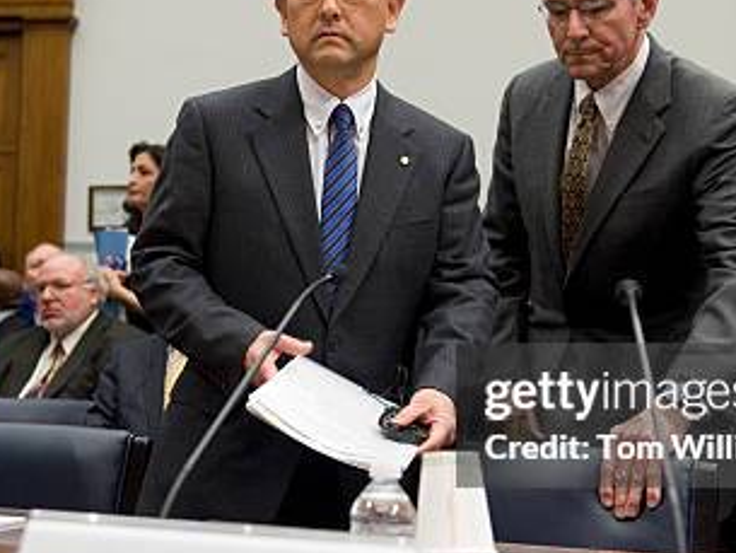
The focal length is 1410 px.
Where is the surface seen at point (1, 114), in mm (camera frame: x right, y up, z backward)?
(-2192, 966, -8365)

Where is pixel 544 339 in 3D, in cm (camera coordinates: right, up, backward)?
(30, -11, -245)

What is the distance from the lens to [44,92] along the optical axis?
8101 mm

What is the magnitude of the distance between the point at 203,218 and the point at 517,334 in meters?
0.61

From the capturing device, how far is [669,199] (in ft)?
7.78

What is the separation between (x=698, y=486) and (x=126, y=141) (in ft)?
20.0

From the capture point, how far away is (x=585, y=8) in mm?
2326

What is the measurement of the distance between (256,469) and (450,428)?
382 millimetres

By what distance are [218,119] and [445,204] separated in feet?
1.31

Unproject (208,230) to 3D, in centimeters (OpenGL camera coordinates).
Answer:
(-26, 7, -229)

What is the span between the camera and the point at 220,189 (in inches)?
89.3

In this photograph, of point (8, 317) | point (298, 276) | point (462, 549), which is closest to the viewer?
point (462, 549)

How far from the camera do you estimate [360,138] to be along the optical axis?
231cm

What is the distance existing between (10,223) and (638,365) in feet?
21.3

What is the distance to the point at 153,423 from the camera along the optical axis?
3.93 meters

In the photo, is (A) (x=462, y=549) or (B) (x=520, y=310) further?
(B) (x=520, y=310)

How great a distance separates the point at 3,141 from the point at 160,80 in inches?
44.2

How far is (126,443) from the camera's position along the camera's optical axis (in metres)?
2.56

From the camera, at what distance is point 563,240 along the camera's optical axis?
8.05 ft

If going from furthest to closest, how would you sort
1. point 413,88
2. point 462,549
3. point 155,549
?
point 413,88 → point 462,549 → point 155,549

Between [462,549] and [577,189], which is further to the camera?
[577,189]

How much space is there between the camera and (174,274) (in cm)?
221
